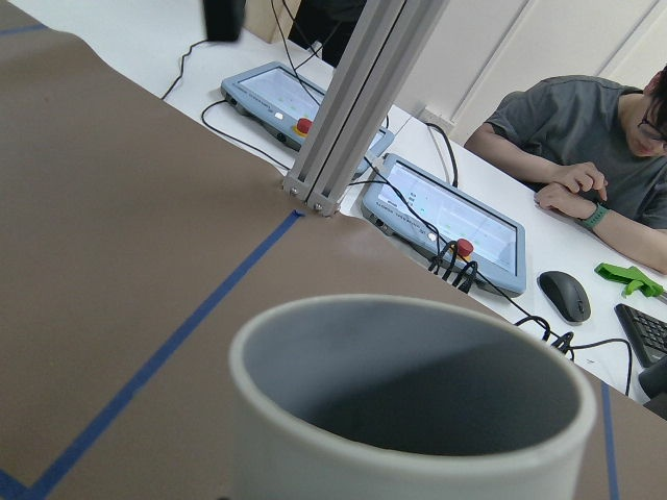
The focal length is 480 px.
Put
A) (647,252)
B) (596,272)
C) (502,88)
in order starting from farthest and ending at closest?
(502,88) > (647,252) > (596,272)

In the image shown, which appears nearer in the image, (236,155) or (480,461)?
(480,461)

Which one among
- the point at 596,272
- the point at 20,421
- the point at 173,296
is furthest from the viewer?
the point at 596,272

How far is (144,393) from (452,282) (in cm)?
51.6

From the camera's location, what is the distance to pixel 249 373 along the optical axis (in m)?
0.125

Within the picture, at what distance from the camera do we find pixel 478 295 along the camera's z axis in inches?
29.56

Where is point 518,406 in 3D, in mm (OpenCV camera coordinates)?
(55, 47, 143)

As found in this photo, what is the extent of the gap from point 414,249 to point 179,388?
0.491 metres

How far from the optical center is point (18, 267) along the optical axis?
35.6 centimetres

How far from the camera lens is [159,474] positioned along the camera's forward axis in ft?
0.975

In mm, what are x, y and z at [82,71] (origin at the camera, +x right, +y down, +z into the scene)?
(-294, -207, 562)

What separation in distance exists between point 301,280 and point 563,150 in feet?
3.170

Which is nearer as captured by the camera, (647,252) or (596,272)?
(596,272)

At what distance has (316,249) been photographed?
0.511 meters

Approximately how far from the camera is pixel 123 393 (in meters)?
0.323

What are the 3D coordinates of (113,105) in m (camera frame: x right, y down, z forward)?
(-0.249, -0.160, 0.541)

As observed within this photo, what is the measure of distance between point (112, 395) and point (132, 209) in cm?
18.6

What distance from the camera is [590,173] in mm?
1072

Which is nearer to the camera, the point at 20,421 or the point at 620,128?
the point at 20,421

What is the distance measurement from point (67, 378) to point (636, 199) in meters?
1.292

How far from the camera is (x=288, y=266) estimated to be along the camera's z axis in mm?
476

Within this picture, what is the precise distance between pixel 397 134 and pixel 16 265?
844 millimetres

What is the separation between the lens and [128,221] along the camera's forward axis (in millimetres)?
432
